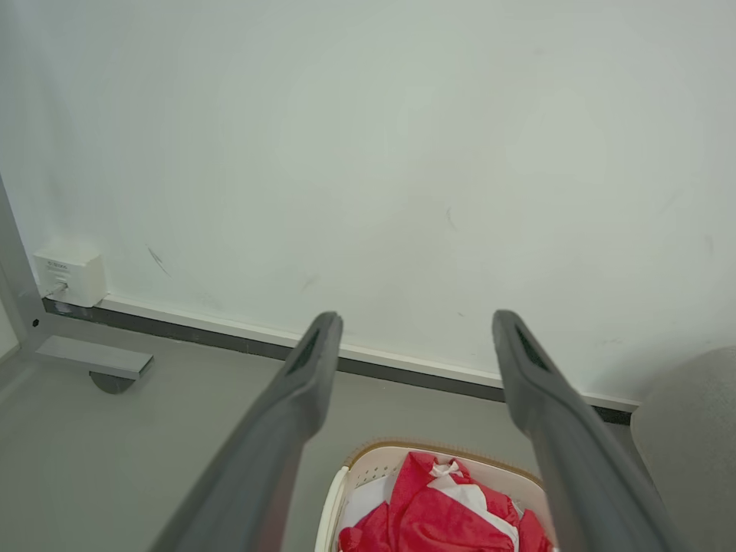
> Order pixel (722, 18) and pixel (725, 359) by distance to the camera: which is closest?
pixel (722, 18)
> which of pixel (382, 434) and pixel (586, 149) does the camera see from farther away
pixel (382, 434)
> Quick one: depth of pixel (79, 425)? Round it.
61 centimeters
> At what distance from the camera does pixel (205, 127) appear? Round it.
58 centimeters
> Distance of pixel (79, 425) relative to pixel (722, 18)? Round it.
108 centimeters
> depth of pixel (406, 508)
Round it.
45 centimeters
